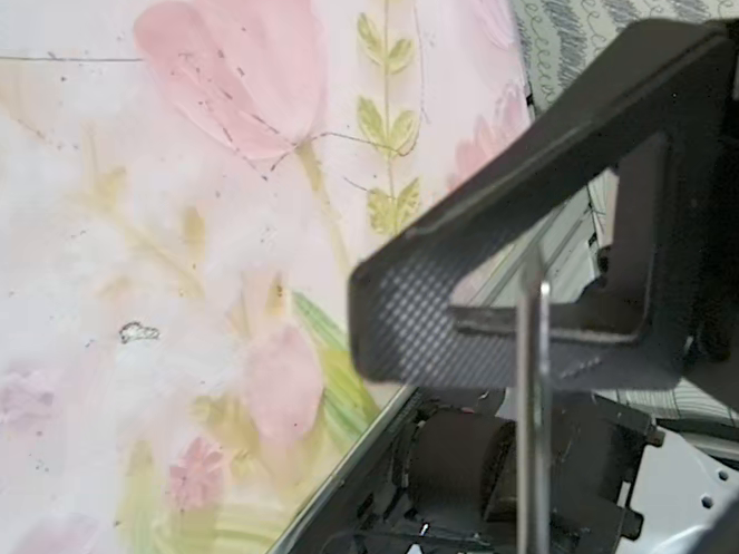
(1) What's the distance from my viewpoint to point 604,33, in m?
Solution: 0.599 m from the camera.
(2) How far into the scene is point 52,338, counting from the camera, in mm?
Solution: 315 mm or so.
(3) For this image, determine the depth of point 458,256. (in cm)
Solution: Depth: 10.3 cm.
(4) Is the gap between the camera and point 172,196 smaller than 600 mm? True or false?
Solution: True
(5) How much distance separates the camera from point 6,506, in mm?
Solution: Estimated at 311 mm.
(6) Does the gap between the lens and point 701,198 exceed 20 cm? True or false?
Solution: False
